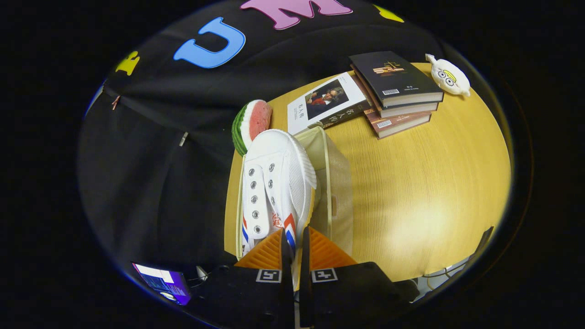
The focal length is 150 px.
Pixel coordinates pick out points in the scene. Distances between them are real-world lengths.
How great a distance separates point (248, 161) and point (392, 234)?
0.34 meters

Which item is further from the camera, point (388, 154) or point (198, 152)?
point (198, 152)

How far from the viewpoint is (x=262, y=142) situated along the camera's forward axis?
0.553ft

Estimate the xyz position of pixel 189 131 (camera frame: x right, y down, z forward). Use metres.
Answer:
(-0.750, -0.314, 0.820)

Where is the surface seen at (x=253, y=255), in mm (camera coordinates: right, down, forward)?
(-31, 70, 88)

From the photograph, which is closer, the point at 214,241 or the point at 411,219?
the point at 411,219

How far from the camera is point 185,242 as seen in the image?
64.9cm

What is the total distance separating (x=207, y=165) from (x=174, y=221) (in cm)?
50.6

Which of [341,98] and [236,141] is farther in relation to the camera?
[236,141]

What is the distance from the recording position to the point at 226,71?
0.52 meters

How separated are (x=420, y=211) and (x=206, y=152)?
1184 millimetres

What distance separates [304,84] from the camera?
662 mm

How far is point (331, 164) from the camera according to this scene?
0.701 ft

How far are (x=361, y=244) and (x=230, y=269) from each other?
1.071ft

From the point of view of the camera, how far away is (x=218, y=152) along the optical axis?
3.305ft

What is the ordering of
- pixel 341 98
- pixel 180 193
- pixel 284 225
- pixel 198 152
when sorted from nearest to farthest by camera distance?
pixel 284 225 → pixel 341 98 → pixel 180 193 → pixel 198 152

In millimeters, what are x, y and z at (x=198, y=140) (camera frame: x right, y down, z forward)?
(-699, -241, 886)

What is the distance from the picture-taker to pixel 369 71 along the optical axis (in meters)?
0.27

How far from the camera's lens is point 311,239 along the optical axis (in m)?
0.11

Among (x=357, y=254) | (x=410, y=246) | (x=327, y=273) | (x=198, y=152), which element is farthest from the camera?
(x=198, y=152)

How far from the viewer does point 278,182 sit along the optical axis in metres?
0.14

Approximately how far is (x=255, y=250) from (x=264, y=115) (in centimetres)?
56.1

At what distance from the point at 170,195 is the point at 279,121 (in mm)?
826
